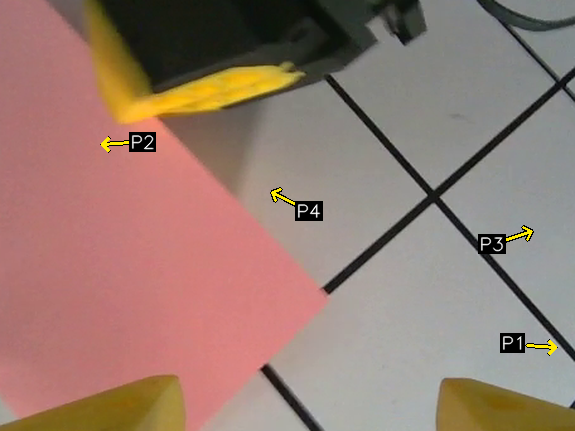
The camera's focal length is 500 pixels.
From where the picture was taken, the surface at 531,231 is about 215mm away.
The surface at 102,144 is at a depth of 180mm.
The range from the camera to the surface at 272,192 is 198mm.
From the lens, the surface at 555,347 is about 200mm away.
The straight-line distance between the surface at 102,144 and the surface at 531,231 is 179mm.
